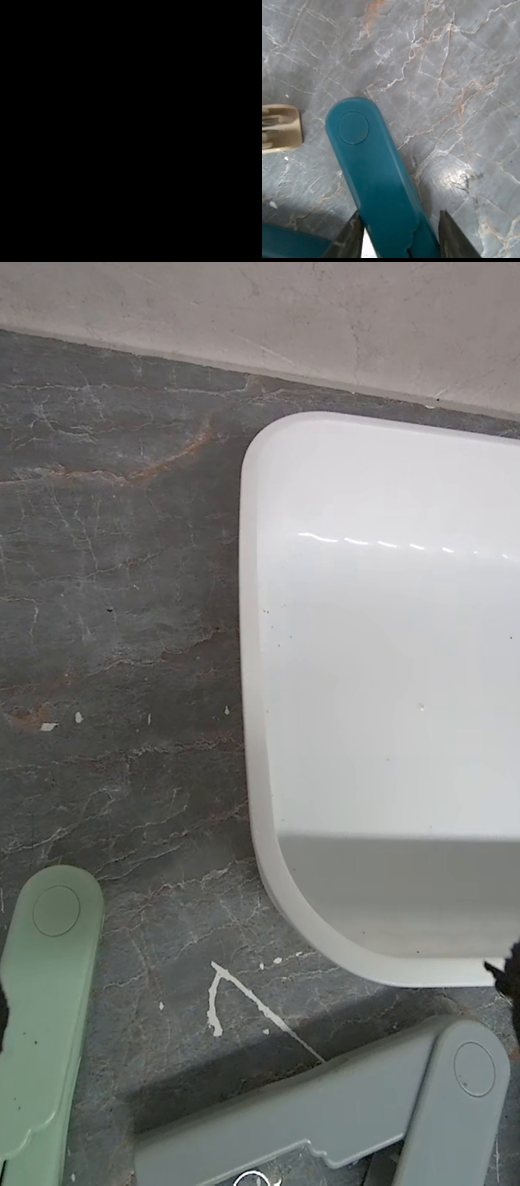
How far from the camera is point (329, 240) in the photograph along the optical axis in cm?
11.3

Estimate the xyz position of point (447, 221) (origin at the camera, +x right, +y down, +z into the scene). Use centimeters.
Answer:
(3.1, 4.7, 8.0)

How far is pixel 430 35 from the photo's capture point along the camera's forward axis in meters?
0.105

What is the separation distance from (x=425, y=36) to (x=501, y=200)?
0.122 meters

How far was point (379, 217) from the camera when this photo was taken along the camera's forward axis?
0.083 meters

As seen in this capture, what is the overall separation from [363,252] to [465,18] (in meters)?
0.172

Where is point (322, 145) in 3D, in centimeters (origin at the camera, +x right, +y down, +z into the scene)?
(-4.8, 1.1, 11.3)

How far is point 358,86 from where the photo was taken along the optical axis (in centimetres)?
11.0

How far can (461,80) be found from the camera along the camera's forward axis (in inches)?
4.09

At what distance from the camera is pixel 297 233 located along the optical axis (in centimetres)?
11.3

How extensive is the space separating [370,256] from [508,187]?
0.111m

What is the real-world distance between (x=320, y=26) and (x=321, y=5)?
13 mm

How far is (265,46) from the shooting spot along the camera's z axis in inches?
4.50

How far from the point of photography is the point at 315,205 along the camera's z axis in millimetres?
115

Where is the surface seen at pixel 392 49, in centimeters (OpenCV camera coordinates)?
(0.1, -5.2, 10.7)

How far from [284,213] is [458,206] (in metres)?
0.126

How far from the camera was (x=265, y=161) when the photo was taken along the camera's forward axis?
11.7cm

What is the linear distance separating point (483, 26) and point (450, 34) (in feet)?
0.078
